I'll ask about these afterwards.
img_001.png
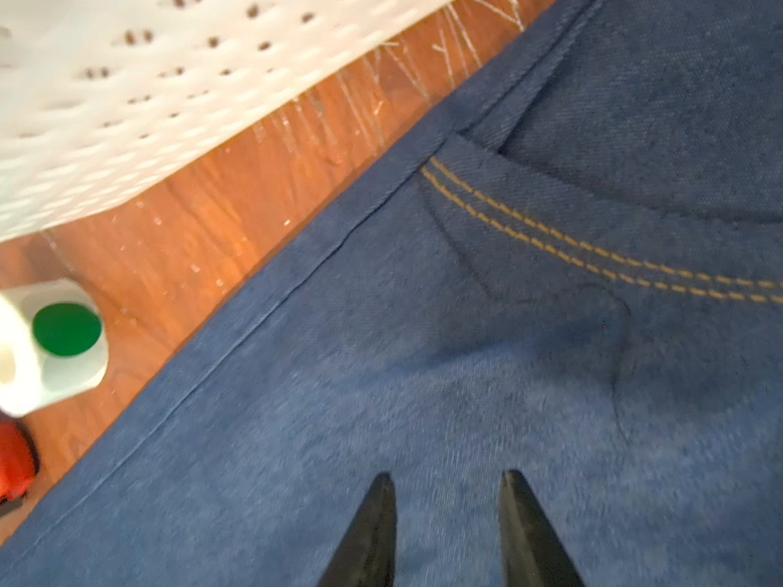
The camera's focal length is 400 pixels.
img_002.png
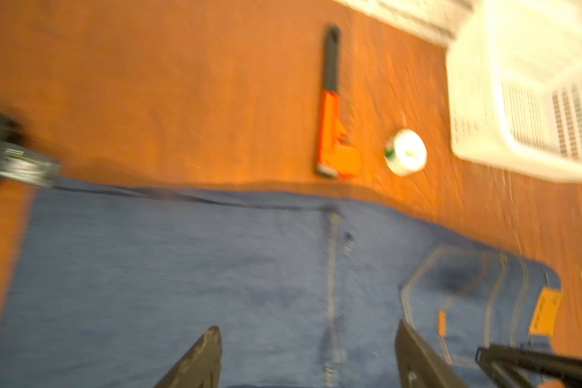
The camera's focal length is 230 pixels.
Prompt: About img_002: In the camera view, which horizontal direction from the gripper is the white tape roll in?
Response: right

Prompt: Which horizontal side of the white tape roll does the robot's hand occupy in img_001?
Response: right

